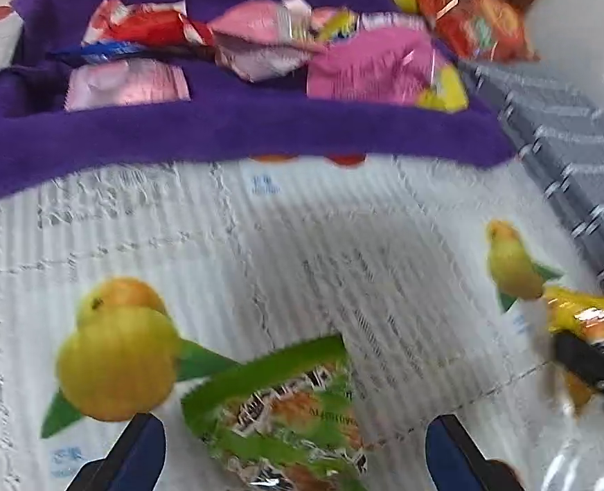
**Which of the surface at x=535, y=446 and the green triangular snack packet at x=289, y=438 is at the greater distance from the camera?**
the surface at x=535, y=446

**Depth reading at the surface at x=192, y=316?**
approx. 18.0 cm

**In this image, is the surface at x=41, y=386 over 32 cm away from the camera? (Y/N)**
N

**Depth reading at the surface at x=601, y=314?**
approx. 17.1 cm

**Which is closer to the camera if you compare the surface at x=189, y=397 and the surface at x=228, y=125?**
the surface at x=189, y=397

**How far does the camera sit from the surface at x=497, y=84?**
approx. 35.5 cm

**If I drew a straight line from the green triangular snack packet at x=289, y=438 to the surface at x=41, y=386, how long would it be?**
approx. 10.2 cm

